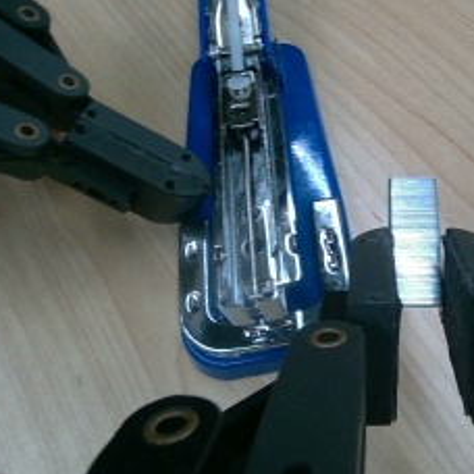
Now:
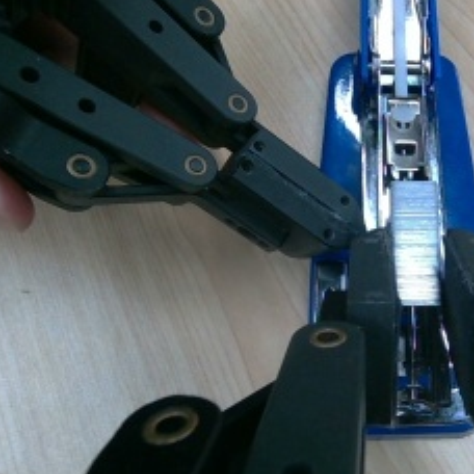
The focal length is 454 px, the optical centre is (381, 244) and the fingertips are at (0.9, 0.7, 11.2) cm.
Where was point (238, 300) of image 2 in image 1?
[120, 276]
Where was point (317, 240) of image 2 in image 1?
[160, 191]
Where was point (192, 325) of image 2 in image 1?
[77, 305]
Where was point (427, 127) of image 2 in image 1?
[262, 91]
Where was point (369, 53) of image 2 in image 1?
[207, 42]
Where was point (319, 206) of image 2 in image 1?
[158, 162]
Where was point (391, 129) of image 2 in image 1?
[230, 98]
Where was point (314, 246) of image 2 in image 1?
[164, 200]
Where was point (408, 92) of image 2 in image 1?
[245, 68]
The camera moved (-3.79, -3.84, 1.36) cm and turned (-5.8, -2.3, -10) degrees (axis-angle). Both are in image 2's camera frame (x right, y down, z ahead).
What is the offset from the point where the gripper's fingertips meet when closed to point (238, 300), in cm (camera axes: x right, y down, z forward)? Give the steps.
In image 1: (120, 276)
Lens distortion: small
Without the rotation = (120, 276) rotated by (5.8, 2.3, 10) degrees = (145, 187)
Shift in y = 187 − 300 = -113 px
Pixels from centre = 187 − 244 = -57 px
Depth = (focal length × move down − pixels from centre × move ahead) / shift = (454 × (-3.84) − (-57) × 1.36) / (-113) = (-1743.36 − (-77.52)) / (-113) = -1665.84 / (-113) = 14.7 cm
Right of the camera = (x − centre x) × depth / focal length = (238 − 381) × 14.7 / 454 = -4.6 cm
Down from the camera = (y − centre y) × depth / focal length = (300 − 244) × 14.7 / 454 = 1.8 cm
From the fingertips = (right, down, depth) − fingertips = (-4.6, 1.8, 14.7) − (0.9, 0.7, 11.2) = (-5.5, 1.1, 3.5) cm
Would the fingertips close on that exact spot? no
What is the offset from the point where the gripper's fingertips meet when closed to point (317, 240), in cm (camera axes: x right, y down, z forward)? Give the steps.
In image 1: (160, 191)
Lens distortion: small
Without the rotation = (160, 191) rotated by (5.8, 2.3, 10) degrees = (194, 109)
Shift in y = 109 − 240 = -131 px
Pixels from centre = 109 − 244 = -135 px
Depth = (focal length × move down − pixels from centre × move ahead) / shift = (454 × (-3.84) − (-135) × 1.36) / (-131) = (-1743.36 − (-183.6)) / (-131) = -1559.76 / (-131) = 11.9 cm
Right of the camera = (x − centre x) × depth / focal length = (317 − 381) × 11.9 / 454 = -1.7 cm
Down from the camera = (y − centre y) × depth / focal length = (240 − 244) × 11.9 / 454 = -0.1 cm
From the fingertips = (right, down, depth) − fingertips = (-1.7, -0.1, 11.9) − (0.9, 0.7, 11.2) = (-2.6, -0.8, 0.7) cm
Would the fingertips close on that exact spot? maybe
